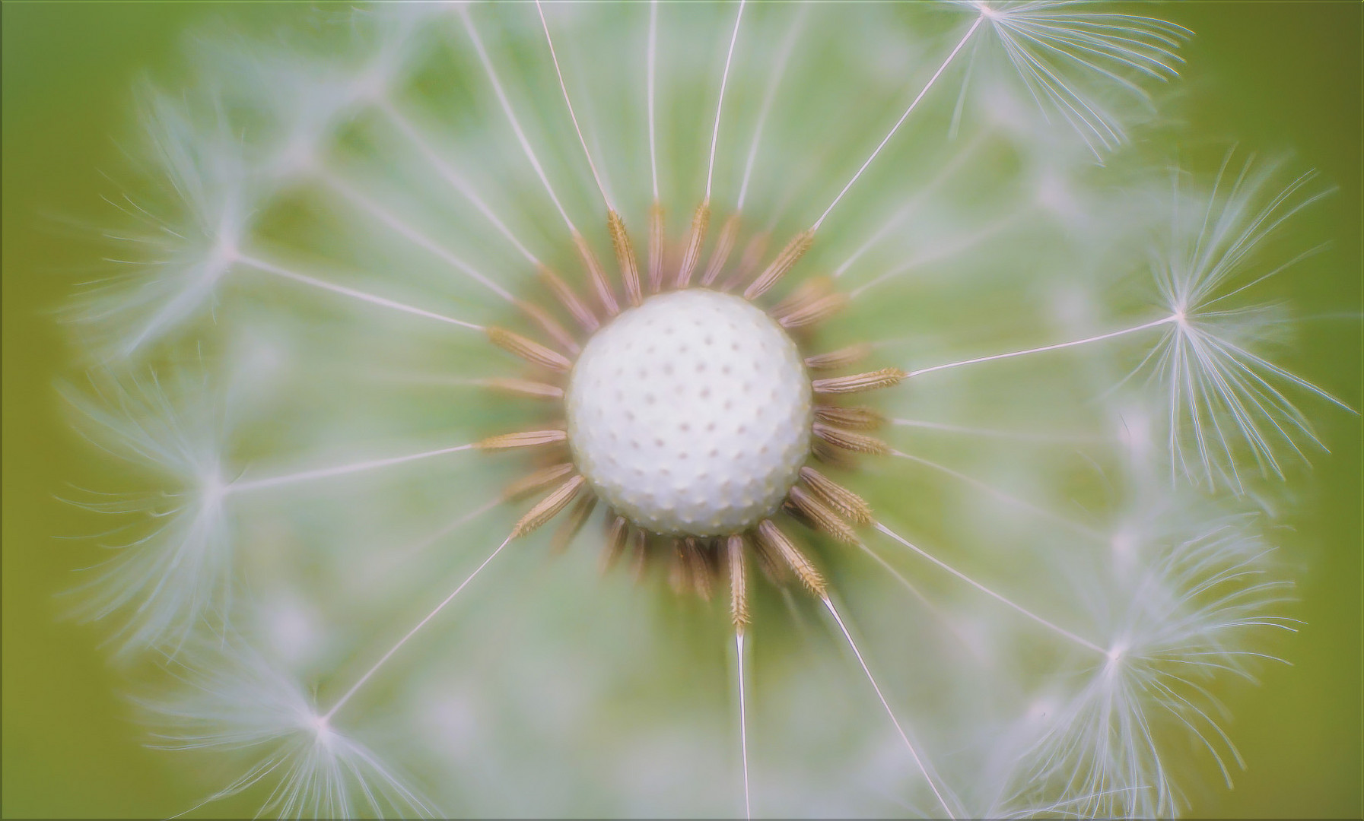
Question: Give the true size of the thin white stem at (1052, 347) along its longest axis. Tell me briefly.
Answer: The overall length of the thin white stem at (1052, 347) works out to 0.010 m.

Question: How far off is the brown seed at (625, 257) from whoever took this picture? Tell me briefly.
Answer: The depth of the brown seed at (625, 257) is 0.035 m.

